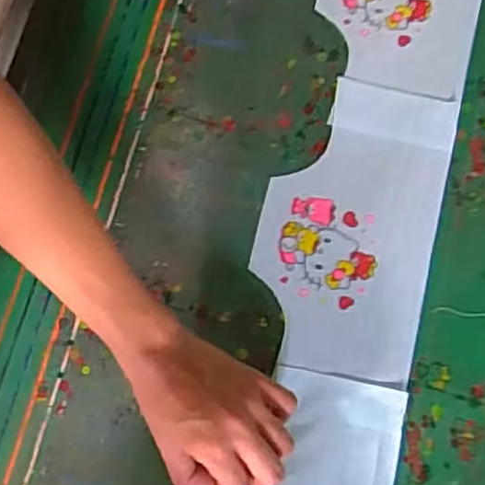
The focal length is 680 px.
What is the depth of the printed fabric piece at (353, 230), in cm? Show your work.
Opposite edges: (373, 85), (318, 372)
Physical span ≈ 26.4 cm
Span in the image = sqrt((373 - 318)^2 + (372 - 85)^2) = 292 px
Distance = focal length * physical span / span in the image = 680 * 26.4 / 292 = 61.5 cm
